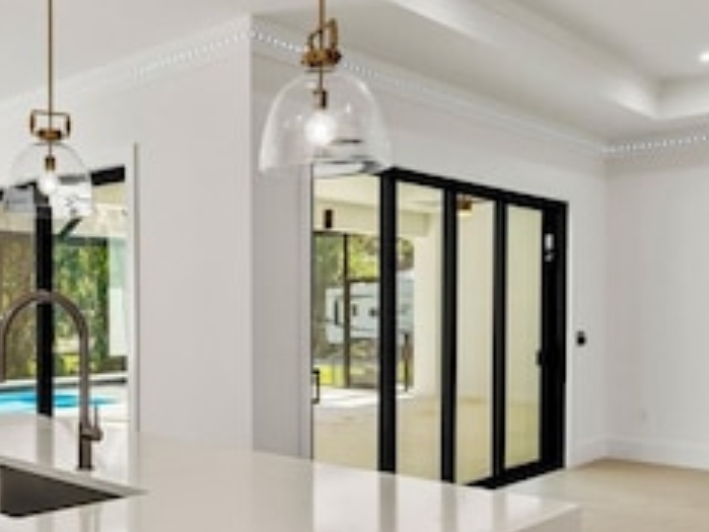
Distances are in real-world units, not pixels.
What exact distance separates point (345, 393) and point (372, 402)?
0.17 m

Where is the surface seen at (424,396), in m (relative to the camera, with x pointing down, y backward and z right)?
(0.83, -5.56, 0.40)

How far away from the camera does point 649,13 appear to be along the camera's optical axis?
16.8ft

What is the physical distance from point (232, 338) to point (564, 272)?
3632 mm

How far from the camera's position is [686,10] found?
5.09m

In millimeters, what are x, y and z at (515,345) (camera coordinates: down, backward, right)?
(595, -6661, 1126)

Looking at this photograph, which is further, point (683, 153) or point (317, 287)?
point (683, 153)

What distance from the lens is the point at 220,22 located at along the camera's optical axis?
4223 millimetres

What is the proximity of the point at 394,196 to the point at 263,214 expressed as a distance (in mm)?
1221

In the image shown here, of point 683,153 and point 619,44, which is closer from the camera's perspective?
point 619,44

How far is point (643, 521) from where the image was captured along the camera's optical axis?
18.0 ft

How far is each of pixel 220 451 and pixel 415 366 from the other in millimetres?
3070

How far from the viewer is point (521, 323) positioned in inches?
266

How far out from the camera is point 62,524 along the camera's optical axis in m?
1.67

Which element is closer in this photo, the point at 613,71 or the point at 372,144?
the point at 372,144

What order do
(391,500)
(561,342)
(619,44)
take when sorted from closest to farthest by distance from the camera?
1. (391,500)
2. (619,44)
3. (561,342)

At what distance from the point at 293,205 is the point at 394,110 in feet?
3.52

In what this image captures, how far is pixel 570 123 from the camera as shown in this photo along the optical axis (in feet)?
22.5

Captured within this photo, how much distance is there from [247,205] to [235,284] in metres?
0.38

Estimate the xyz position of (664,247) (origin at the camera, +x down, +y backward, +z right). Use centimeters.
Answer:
(-12, -746, 238)

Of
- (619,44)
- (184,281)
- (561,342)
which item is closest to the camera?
(184,281)

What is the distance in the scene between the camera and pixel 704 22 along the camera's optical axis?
5334 mm

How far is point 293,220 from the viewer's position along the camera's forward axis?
438 centimetres
